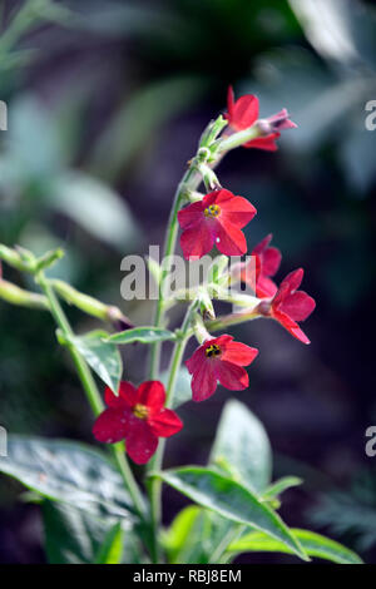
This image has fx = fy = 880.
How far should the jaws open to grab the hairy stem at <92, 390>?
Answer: 0.6 centimetres
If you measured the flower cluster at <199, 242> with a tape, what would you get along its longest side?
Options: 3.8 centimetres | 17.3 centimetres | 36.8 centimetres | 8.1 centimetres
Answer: 17.3 centimetres
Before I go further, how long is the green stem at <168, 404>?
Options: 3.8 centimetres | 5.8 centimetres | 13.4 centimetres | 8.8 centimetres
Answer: 13.4 centimetres
